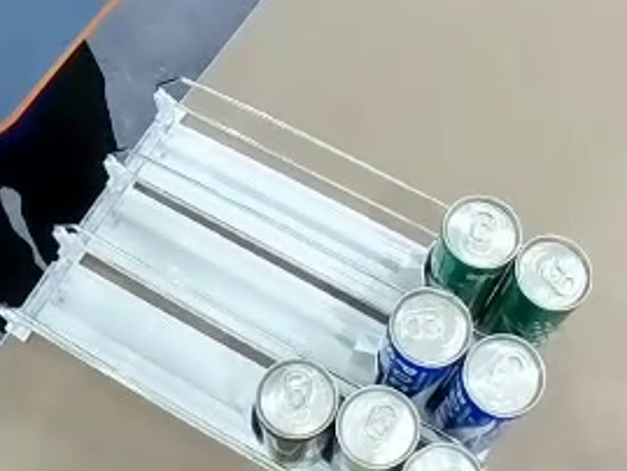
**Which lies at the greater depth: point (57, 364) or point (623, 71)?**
Point (623, 71).

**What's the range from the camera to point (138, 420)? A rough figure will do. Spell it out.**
Sixty-two centimetres.

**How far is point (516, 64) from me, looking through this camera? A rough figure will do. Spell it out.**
Seventy-six centimetres.

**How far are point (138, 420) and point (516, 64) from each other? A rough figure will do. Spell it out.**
Forty-six centimetres.

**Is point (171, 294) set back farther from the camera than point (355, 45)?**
No.

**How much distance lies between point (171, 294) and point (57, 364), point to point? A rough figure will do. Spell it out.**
Eleven centimetres.

